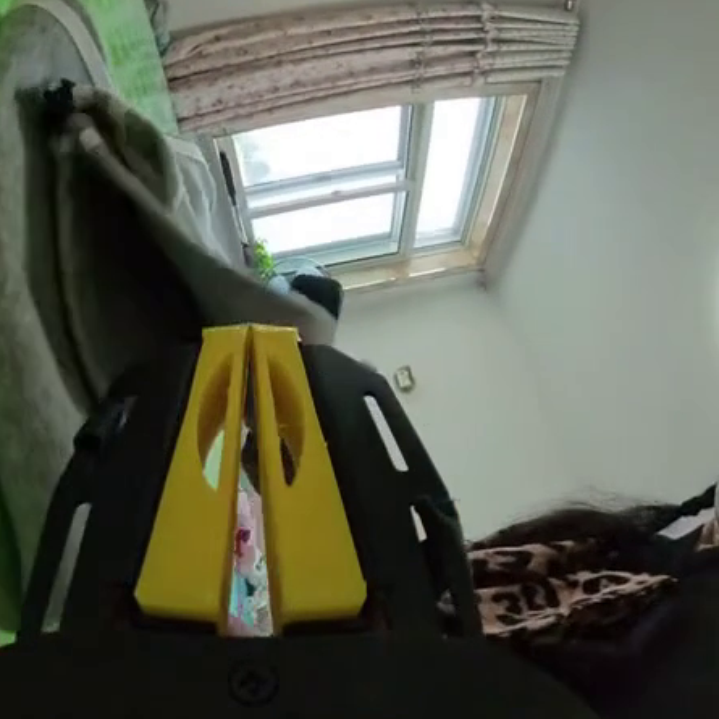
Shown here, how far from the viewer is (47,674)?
4.0 cm

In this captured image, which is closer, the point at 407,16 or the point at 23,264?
the point at 23,264

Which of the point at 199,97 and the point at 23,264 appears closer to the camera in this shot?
the point at 23,264

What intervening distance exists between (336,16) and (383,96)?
0.64m

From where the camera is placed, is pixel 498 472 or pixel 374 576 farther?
pixel 498 472

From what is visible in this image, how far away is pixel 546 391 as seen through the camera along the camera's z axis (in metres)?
4.21

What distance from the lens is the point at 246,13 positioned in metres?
2.02

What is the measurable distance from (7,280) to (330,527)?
18.6 cm

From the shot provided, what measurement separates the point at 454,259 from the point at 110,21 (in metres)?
4.46

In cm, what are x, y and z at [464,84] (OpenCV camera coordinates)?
(80.4, -180.8, 274.4)

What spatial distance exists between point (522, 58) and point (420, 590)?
11.524 ft

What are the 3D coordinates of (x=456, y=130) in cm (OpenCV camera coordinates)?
(91.1, -191.0, 359.9)

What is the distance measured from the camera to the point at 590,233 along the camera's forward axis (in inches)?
128.69

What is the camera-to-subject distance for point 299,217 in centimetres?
394.9

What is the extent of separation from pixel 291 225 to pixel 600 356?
285.4 cm

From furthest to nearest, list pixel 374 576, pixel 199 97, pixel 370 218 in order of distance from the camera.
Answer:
1. pixel 370 218
2. pixel 199 97
3. pixel 374 576

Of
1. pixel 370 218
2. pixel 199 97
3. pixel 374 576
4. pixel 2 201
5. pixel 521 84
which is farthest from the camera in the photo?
pixel 370 218

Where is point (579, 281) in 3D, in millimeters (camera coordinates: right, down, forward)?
(1820, -594, 3534)

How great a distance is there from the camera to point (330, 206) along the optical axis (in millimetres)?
3948

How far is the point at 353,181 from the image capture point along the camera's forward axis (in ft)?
12.56

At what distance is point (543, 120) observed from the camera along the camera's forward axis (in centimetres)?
329.7

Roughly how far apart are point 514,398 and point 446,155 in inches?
88.20

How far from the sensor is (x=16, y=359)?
159mm
